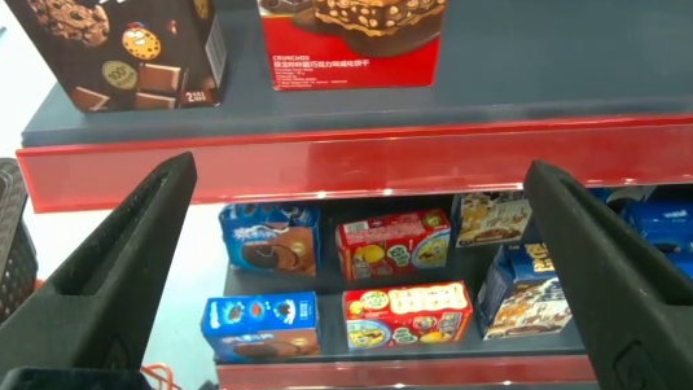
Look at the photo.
Estimate how far from the lens the spot at column 356, row 381 is. [metres] Tell me briefly. I'd estimate 0.483 m.
Estimate how far from the lens the spot at column 306, row 153 is. [metres] Tell me briefly. I'd estimate 0.216 m.
Estimate how far from the lens the spot at column 233, row 183 is. [metres] Tell me briefly. I'd estimate 0.224 m.
Estimate how far from the lens the spot at column 562, row 34 is. [metres] Tell me briefly. I'd estimate 0.259 m.
